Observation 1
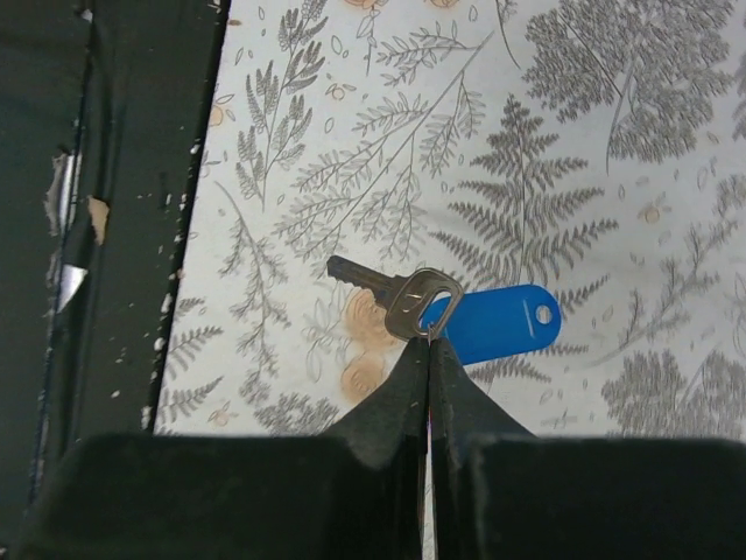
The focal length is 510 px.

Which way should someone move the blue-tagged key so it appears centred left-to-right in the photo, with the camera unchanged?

left

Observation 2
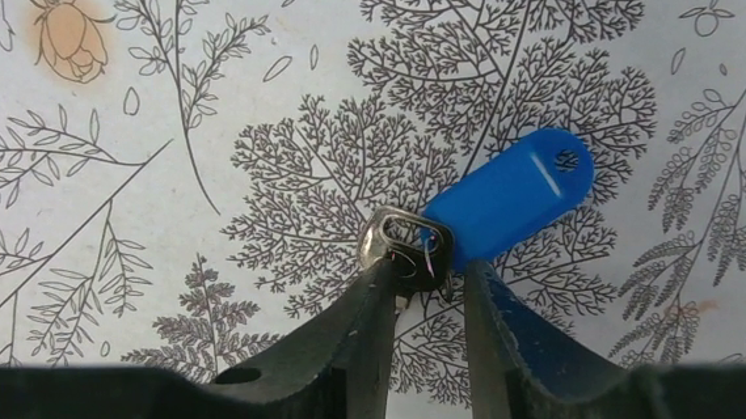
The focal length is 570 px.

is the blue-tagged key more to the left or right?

right

